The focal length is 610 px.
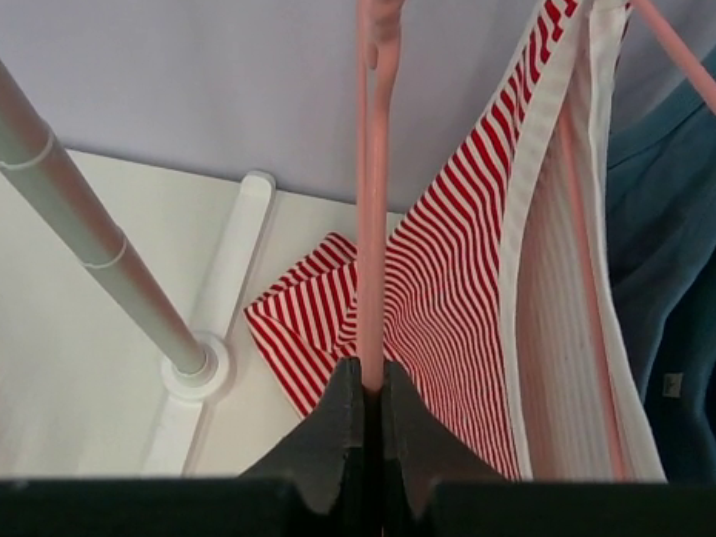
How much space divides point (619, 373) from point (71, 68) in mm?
464

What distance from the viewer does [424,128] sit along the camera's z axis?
0.458 m

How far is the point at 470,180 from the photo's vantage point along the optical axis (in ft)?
0.992

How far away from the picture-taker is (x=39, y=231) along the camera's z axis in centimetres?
55.8

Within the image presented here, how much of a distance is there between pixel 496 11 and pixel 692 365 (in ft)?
0.726

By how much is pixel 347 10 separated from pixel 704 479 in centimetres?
31.3

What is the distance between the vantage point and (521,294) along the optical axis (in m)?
0.276

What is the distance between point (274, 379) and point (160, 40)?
274 mm

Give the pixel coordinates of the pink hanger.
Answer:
(371, 150)

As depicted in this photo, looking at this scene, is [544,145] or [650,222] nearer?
[544,145]

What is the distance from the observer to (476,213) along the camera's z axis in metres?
0.307

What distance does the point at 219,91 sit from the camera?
468 millimetres

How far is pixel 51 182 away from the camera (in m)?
0.214

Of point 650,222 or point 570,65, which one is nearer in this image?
point 570,65

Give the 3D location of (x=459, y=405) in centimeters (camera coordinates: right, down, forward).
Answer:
(5.9, 7.9, 34.2)

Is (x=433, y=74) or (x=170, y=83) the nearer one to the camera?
(x=433, y=74)

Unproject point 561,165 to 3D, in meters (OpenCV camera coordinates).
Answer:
(0.082, -0.042, 0.243)

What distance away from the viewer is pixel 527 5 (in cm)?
33.9
